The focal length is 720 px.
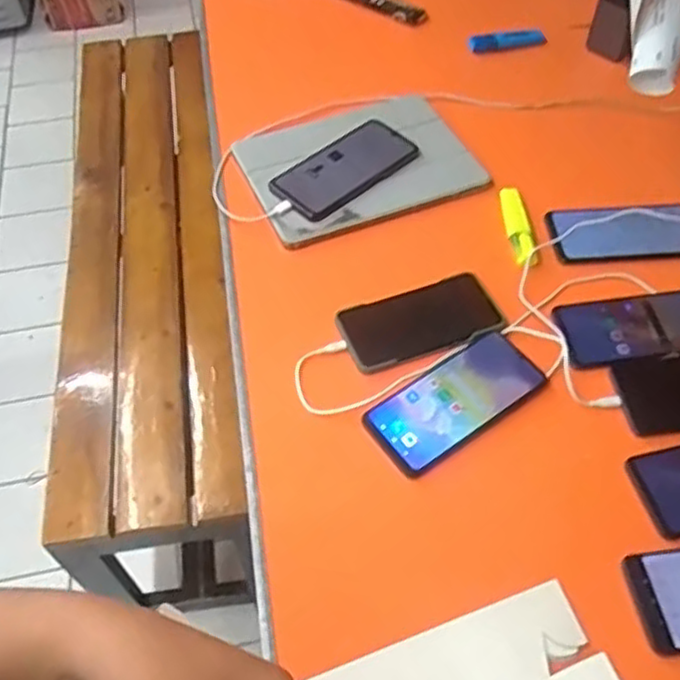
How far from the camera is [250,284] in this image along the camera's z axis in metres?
0.743

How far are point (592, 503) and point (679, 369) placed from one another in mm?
171

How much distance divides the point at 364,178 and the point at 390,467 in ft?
1.130

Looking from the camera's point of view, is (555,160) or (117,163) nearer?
(555,160)

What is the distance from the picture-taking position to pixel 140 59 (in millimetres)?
1515

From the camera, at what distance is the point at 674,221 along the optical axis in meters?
0.773

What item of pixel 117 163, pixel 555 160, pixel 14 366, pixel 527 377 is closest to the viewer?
pixel 527 377

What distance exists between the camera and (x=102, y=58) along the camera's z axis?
150.0cm

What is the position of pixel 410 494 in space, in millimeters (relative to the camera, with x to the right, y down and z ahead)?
(59, 129, 601)

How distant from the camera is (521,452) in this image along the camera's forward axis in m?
0.616

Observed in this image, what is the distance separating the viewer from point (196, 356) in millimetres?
1103

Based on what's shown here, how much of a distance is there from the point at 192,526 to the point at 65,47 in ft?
6.245

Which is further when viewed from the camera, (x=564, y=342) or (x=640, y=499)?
(x=564, y=342)

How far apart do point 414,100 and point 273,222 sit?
0.251 meters

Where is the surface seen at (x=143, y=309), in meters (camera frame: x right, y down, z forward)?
(-0.316, -0.049, 1.156)

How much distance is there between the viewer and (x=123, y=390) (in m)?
1.074

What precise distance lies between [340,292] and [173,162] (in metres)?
0.781

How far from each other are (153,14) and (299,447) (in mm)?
2152

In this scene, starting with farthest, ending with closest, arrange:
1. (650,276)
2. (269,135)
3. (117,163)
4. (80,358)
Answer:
1. (117,163)
2. (80,358)
3. (269,135)
4. (650,276)

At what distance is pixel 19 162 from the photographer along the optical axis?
2.097m

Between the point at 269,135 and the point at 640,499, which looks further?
the point at 269,135

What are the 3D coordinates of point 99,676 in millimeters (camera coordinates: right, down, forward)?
(-92, 128, 274)

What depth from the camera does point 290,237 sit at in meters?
0.762
